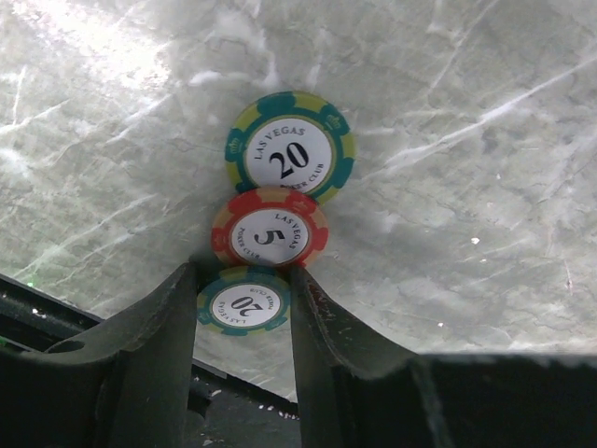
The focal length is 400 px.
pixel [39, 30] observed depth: 10.0 cm.
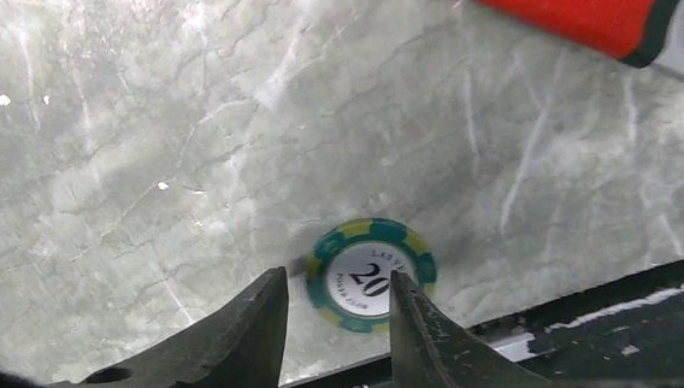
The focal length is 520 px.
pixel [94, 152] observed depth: 14.4 cm.
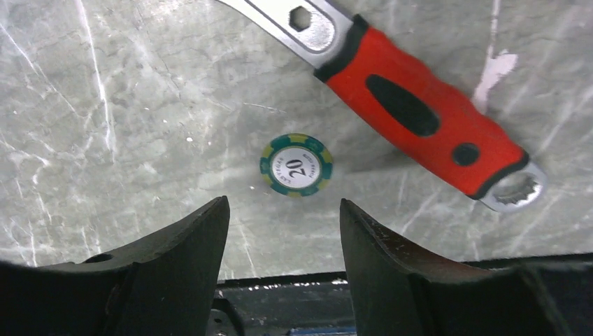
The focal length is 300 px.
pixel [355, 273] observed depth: 11.1 cm.
